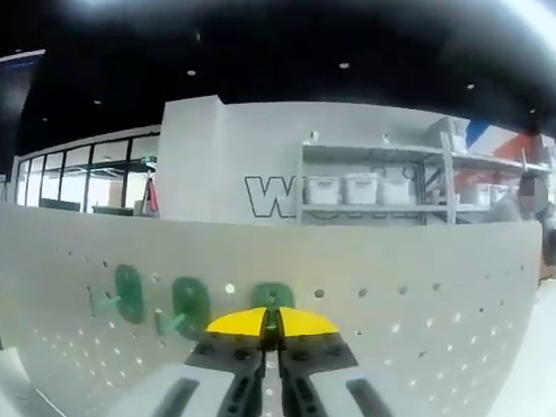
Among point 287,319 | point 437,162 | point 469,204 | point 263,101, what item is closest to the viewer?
point 287,319

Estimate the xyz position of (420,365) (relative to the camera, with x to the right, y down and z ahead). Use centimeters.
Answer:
(10.1, 11.3, 11.9)

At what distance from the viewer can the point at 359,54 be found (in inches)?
75.52

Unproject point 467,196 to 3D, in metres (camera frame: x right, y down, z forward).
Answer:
(2.062, -0.096, 1.988)

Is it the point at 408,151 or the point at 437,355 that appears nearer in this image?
the point at 437,355

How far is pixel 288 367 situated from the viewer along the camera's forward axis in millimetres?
66

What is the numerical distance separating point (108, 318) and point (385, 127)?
9.707 ft

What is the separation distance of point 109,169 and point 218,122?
7.898 ft

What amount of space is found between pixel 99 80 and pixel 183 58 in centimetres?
121.3

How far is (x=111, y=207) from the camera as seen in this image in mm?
3179

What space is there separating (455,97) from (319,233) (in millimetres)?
3362

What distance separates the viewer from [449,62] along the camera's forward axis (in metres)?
1.695

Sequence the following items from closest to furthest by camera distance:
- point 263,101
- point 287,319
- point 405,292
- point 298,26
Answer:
point 287,319, point 405,292, point 298,26, point 263,101

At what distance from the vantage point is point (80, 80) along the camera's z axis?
1.856 m

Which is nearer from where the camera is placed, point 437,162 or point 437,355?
point 437,355

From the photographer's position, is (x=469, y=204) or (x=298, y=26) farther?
(x=469, y=204)

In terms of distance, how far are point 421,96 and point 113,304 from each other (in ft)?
10.755

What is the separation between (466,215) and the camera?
1958mm

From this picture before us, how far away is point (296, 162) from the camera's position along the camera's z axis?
2.626 meters

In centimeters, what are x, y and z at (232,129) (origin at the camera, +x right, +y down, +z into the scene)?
(-53.7, -95.1, 271.4)

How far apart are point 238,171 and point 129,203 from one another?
2.065 m

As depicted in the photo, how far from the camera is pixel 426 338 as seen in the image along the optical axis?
4.69 inches

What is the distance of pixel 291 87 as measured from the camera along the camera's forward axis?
252.1 cm
